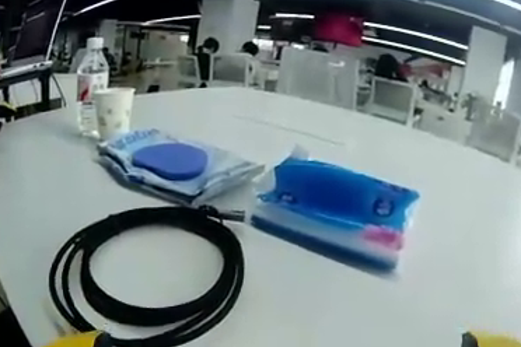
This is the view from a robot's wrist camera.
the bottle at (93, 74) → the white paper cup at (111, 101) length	8 cm
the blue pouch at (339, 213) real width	7 cm
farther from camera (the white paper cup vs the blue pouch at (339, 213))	The white paper cup
